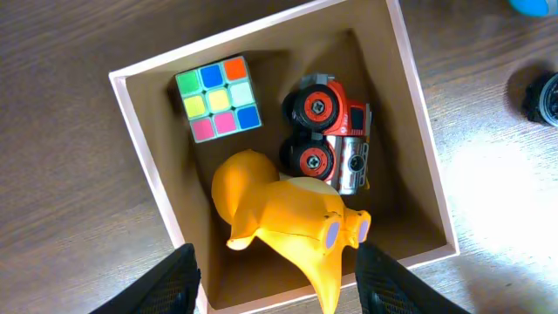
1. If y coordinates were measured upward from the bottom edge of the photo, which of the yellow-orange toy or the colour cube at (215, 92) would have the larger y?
the colour cube
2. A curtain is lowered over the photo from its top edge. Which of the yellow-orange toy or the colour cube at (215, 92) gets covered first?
the colour cube
